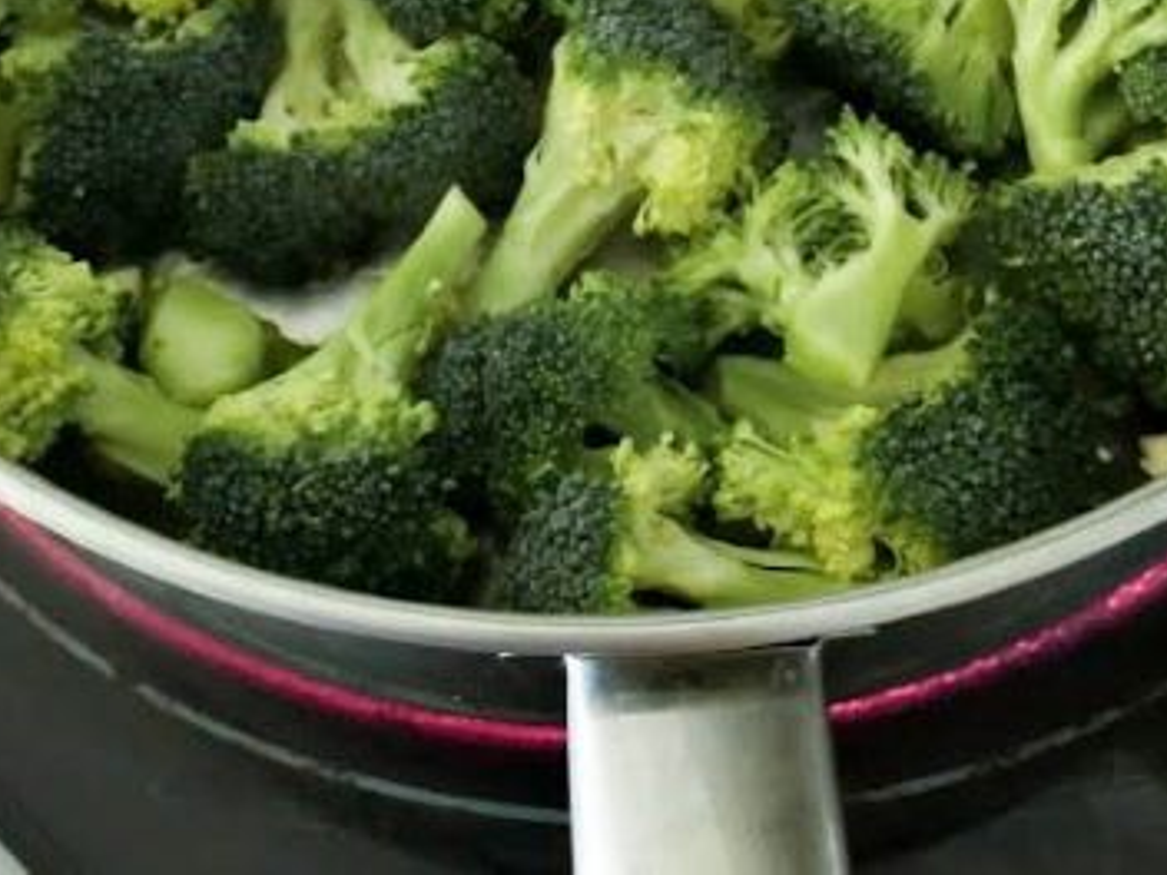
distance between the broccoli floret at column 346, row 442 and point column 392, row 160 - 57 mm
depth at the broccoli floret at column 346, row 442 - 539 mm
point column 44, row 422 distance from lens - 554 mm
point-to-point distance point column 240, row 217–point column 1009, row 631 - 139 mm
